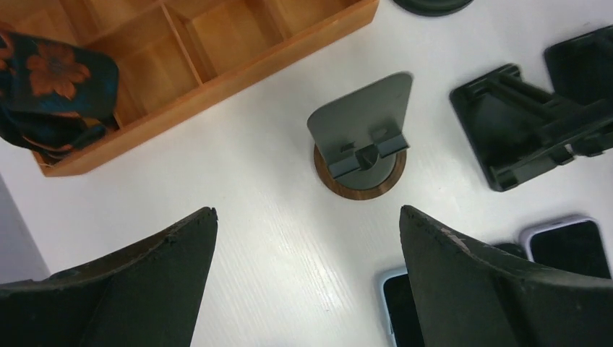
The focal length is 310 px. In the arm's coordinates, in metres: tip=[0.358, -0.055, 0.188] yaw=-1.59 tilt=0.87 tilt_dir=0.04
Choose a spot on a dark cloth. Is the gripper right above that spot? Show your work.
Dark cloth: pixel (43, 94)
Spot straight below the gripper: (321, 189)
Gap right in the picture ≈ -0.197 m
Gap up in the picture ≈ 0.077 m
Picture right, in the arm's axes = (cos(yaw), sin(yaw)) = (cos(-1.59), sin(-1.59)) = (-0.019, -1.000)
Picture up, in the arm's axes = (-sin(yaw), cos(yaw)) = (1.000, -0.019)
Move = gap right · picture right + gap up · picture up = -0.197 · (-0.019, -1.000) + 0.077 · (1.000, -0.019) = (0.081, 0.196) m
New position = tip + move = (0.358, -0.055) + (0.081, 0.196) = (0.439, 0.141) m
Length of the move = √(0.081² + 0.196²) = 0.212 m
Lined up (within 0.02 m)? 0.212 ≥ 0.02, so no
